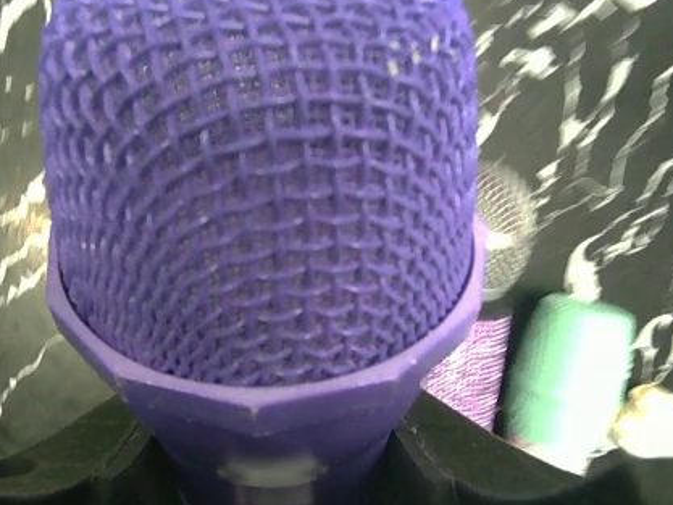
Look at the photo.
measured depth of point (656, 126): 30.0 centimeters.
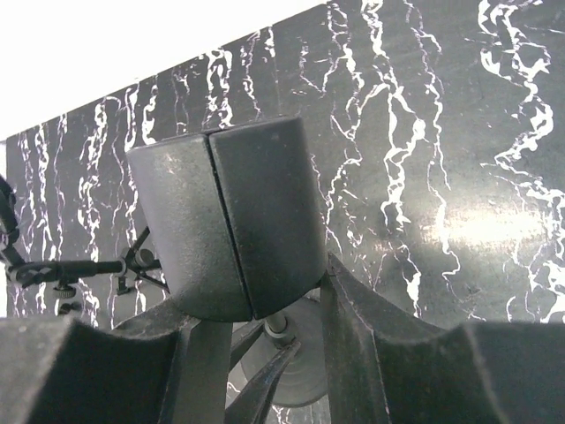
measured depth of point (192, 220): 7.9 centimeters.
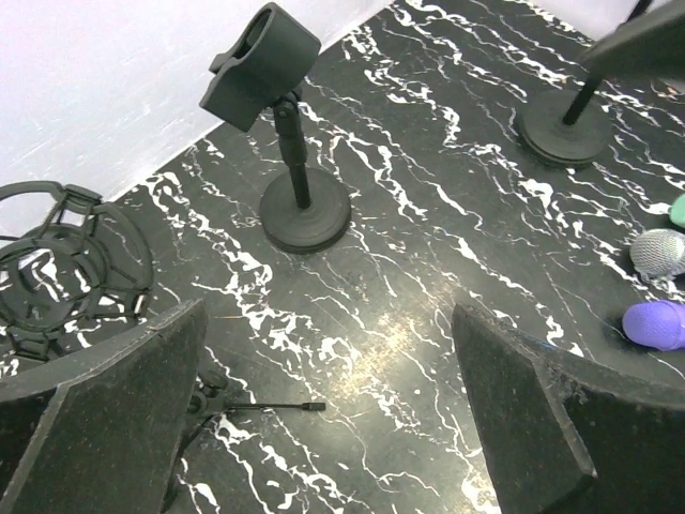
measured depth of point (515, 84): 57.2 centimeters.
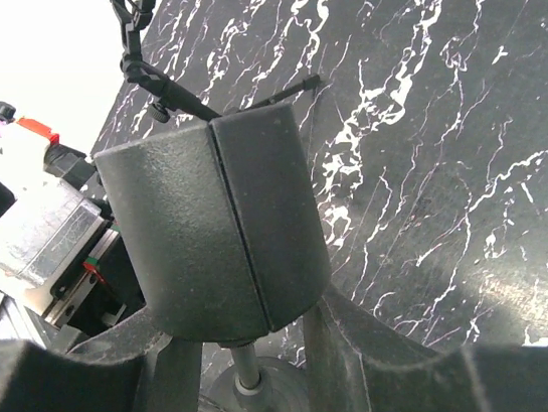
measured depth of point (81, 349): 7.2 centimeters.
